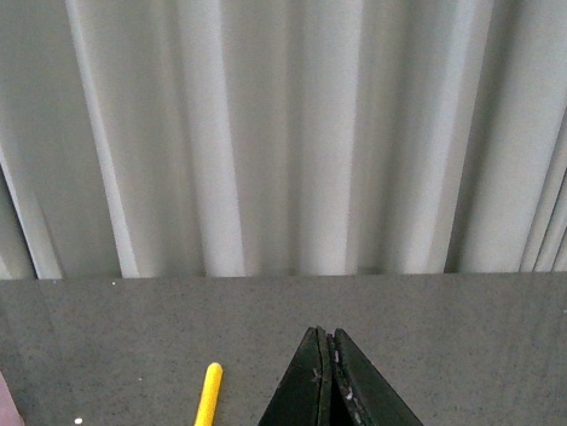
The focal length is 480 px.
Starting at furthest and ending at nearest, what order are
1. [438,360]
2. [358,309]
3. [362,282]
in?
[362,282] > [358,309] > [438,360]

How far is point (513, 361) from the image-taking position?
19.68 inches

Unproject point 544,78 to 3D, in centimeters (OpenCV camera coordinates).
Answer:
(27.5, -14.2, 51.5)

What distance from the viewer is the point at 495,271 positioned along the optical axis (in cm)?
66.0

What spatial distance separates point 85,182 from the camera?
64.1cm

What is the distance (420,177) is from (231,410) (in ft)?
1.167

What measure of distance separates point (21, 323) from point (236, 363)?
0.909 ft

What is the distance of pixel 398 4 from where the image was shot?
0.551 metres

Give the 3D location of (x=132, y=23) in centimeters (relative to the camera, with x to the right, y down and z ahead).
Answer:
(-16.6, -20.7, 53.2)

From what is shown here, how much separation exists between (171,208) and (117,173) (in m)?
0.107

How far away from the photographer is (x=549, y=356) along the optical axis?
50.7cm

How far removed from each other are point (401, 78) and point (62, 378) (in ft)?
1.676

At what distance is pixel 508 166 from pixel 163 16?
43.6cm

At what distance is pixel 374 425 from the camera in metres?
0.068

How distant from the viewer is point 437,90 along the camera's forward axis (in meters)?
0.544

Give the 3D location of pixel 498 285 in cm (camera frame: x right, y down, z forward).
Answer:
(28.1, 9.4, 62.8)

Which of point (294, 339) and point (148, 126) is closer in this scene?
point (294, 339)

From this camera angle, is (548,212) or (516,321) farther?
(548,212)

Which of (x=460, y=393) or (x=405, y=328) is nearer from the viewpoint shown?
(x=460, y=393)

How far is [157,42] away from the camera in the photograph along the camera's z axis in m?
0.559

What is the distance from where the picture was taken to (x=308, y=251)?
0.673 meters

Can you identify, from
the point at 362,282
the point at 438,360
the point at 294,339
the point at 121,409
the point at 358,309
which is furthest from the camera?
the point at 362,282

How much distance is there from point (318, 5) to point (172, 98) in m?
0.206
